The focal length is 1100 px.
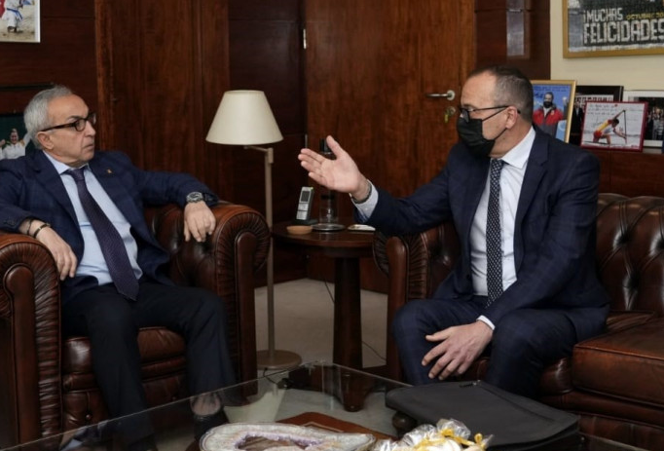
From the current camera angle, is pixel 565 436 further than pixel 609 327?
No

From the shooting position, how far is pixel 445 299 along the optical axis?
11.6 feet

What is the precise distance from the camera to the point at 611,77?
5315mm

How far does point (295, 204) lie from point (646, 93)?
85.4 inches

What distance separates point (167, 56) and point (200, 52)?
18 cm

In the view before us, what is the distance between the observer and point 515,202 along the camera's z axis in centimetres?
350

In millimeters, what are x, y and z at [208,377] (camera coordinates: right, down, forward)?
(-387, 477, 3466)

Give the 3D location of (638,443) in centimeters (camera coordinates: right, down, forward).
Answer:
(85, 61, 312)

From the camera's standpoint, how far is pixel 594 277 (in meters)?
3.51

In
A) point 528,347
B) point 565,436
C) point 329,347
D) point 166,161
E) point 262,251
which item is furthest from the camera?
point 166,161

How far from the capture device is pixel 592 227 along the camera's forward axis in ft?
11.3

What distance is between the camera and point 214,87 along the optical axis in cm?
602

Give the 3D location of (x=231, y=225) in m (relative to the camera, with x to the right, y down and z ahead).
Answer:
(-0.34, 0.00, 3.74)

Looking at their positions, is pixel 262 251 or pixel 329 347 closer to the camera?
pixel 262 251

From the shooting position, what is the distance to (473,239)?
3556 millimetres

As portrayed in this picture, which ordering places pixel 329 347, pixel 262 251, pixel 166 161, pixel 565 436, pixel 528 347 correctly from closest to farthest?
pixel 565 436 → pixel 528 347 → pixel 262 251 → pixel 329 347 → pixel 166 161

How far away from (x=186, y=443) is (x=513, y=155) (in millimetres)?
1585

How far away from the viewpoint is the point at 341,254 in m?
4.18

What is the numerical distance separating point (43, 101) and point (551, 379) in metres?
1.88

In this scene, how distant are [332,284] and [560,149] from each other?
3.20 m

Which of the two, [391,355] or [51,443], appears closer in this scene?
[51,443]

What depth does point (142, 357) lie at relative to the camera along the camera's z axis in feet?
11.4

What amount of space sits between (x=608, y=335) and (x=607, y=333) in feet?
0.28
